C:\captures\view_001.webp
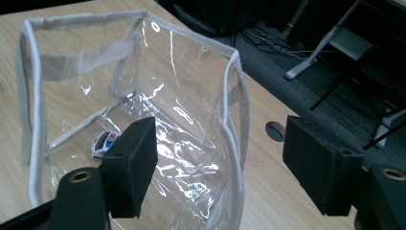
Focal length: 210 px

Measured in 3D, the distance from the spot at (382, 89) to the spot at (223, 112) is 138.9 centimeters.
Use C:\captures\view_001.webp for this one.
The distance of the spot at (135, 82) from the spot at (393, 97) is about 138.3 centimeters.
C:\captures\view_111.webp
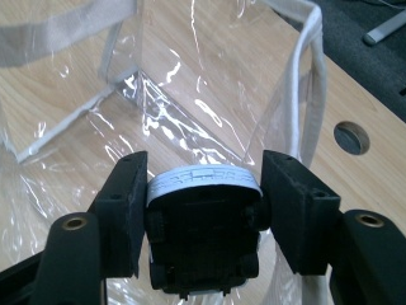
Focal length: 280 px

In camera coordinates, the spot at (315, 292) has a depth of 7.9 centimeters.
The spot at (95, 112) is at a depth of 30.9 centimeters.
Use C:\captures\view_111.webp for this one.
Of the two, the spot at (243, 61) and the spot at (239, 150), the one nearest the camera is the spot at (239, 150).
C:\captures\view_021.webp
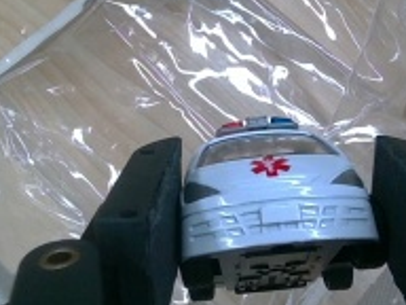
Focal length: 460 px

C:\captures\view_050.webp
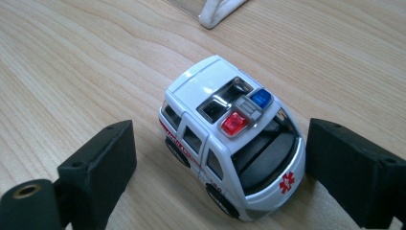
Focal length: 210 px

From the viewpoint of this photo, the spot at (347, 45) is 13.7 centimeters away.
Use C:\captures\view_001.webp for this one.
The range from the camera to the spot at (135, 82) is 36.1 centimeters.
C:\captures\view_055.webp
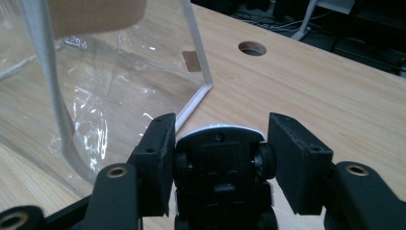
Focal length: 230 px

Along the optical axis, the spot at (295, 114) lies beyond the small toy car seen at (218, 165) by 19.4 centimeters.
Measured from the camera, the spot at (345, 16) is 160.2 centimeters away.
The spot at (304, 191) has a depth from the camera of 7.2 centimeters.
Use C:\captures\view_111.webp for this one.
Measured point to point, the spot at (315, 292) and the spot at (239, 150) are 24.9 centimeters apart.
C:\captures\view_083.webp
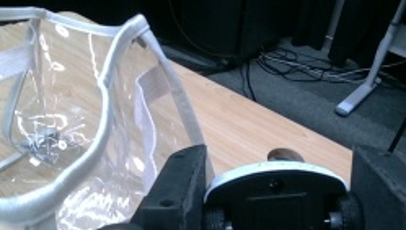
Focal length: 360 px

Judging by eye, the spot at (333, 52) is 195.8 centimeters from the camera.
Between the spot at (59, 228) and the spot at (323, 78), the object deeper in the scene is the spot at (323, 78).
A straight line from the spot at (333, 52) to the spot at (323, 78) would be 20.7 centimeters long.
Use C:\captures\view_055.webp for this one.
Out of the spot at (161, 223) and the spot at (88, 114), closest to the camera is the spot at (161, 223).
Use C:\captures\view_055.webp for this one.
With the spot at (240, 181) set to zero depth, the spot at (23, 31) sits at 28.2 centimeters.
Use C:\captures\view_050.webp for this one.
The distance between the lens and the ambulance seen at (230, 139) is 6.5 centimeters.
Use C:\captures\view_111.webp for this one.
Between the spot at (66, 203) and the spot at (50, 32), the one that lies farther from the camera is the spot at (66, 203).
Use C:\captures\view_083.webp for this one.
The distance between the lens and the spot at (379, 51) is 167.0 centimeters.
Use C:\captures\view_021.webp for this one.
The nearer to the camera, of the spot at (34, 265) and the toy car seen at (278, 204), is the spot at (34, 265).
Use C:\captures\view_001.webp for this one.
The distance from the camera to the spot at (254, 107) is 43.8 centimeters.
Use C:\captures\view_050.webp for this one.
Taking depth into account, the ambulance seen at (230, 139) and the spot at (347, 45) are 12.6 centimeters apart.
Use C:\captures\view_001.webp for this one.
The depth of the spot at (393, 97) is 112.5 centimeters.
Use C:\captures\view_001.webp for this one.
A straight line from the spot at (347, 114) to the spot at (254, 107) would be 141.5 centimeters long.
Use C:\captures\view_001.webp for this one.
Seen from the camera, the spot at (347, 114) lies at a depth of 149.3 centimeters.
